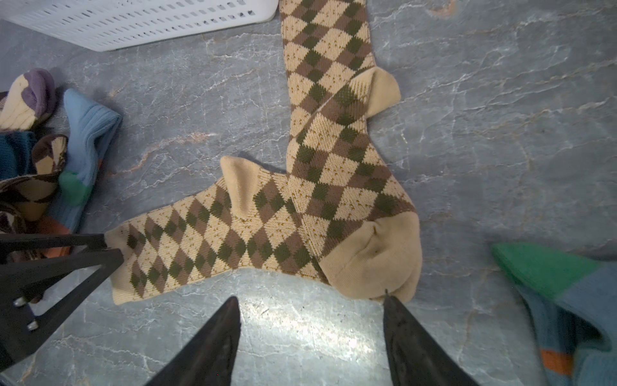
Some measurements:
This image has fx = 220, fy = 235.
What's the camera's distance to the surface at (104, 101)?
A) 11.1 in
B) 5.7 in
A
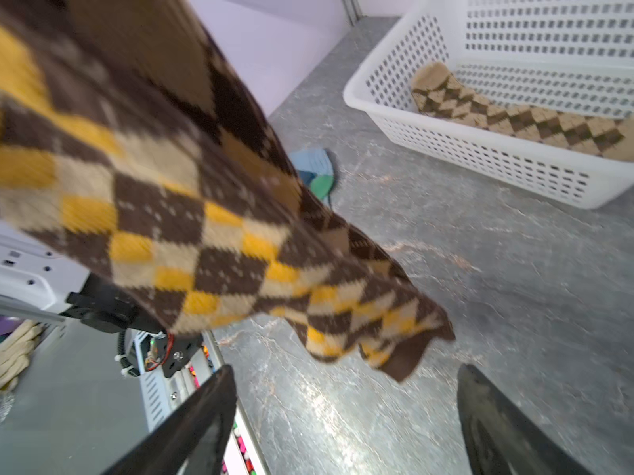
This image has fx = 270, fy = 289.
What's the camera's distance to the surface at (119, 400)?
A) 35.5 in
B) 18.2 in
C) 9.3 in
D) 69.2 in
B
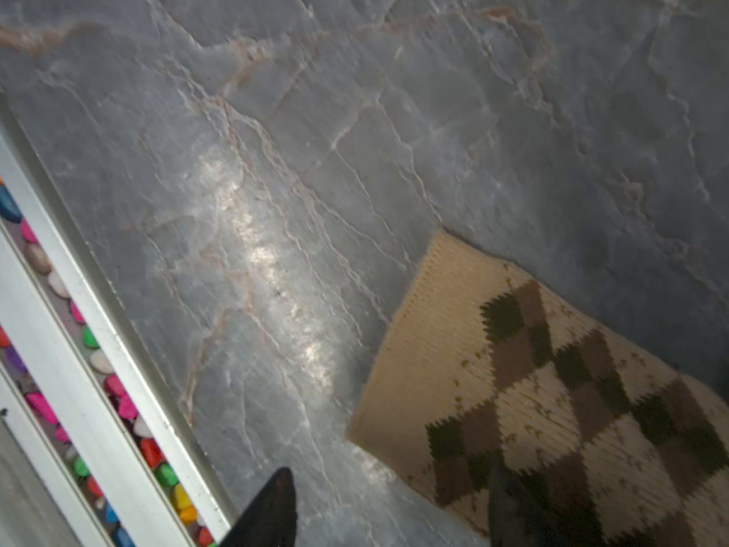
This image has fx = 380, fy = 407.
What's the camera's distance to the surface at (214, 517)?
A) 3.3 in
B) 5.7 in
B
